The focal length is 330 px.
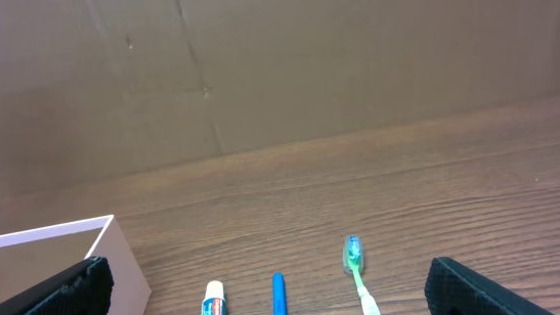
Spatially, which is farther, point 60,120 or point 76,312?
point 60,120

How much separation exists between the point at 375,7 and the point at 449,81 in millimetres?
194

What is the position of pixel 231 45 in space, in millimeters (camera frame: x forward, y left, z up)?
(556, 82, 189)

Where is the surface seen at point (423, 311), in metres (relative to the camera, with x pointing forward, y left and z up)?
(0.281, -0.119, -0.128)

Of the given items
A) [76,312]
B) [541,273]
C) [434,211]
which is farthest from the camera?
[434,211]

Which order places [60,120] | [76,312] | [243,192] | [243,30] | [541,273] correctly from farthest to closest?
[60,120], [243,30], [243,192], [541,273], [76,312]

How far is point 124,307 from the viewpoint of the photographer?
0.298 metres

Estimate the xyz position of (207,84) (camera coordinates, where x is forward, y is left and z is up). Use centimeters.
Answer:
(58.2, 12.9, 13.0)

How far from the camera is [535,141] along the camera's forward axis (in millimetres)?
489

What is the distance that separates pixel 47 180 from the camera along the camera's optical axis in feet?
2.101

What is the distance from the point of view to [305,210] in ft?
1.433

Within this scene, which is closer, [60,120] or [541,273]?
[541,273]

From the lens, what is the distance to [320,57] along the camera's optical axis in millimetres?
575

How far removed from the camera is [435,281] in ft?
0.305

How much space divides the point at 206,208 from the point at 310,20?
1.132 ft

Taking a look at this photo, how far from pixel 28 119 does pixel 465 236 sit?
0.712 meters

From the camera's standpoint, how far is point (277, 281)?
1.056ft

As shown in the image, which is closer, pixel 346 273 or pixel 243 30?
pixel 346 273

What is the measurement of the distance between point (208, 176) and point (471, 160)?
40.7 cm

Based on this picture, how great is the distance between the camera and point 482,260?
1.041 ft

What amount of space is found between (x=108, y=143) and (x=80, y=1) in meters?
0.248

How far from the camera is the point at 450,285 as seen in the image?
0.281 ft

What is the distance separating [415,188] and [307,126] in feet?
0.810
